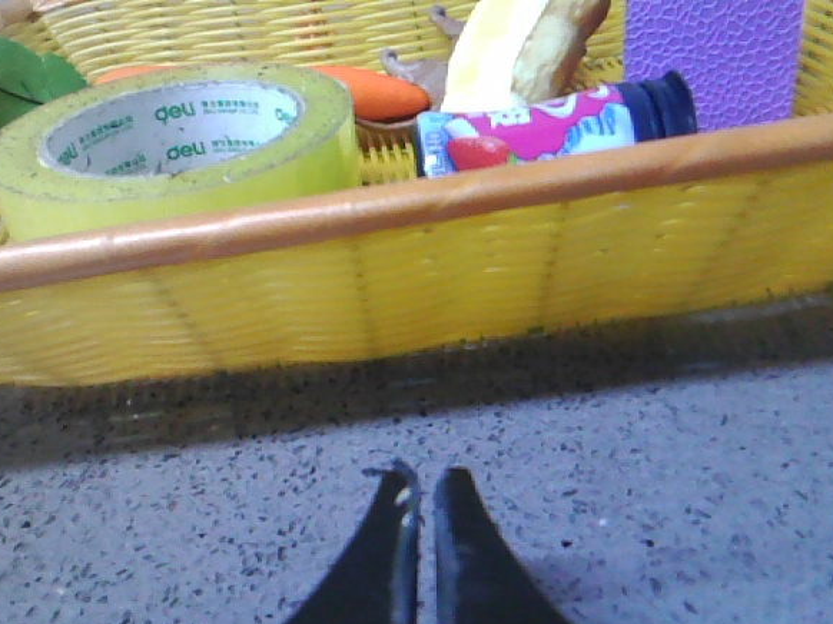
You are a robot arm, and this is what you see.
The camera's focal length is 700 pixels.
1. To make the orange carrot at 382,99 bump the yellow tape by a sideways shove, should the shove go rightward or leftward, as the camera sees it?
leftward
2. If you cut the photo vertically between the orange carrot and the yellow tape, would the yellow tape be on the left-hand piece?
yes
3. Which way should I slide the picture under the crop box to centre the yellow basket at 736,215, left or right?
left
